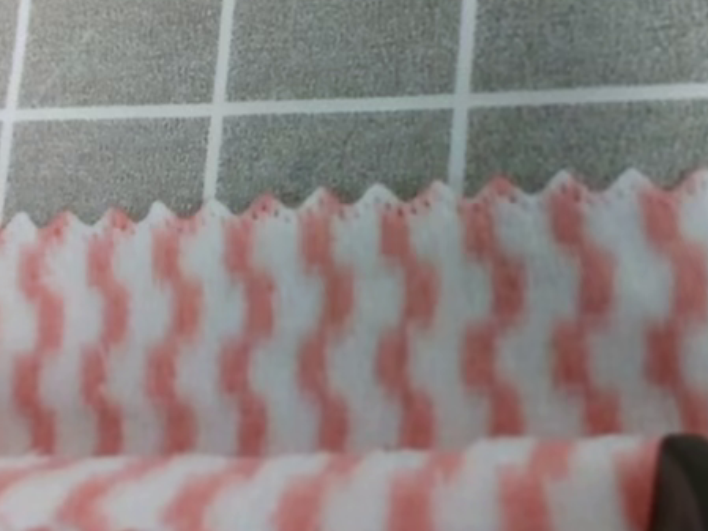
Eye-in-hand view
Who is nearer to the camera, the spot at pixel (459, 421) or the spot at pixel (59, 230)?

The spot at pixel (459, 421)

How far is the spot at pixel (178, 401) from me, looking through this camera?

17.4 cm

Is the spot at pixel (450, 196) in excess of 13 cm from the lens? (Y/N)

Y

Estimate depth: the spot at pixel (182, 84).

18.9 cm

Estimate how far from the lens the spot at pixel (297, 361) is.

16.8 cm

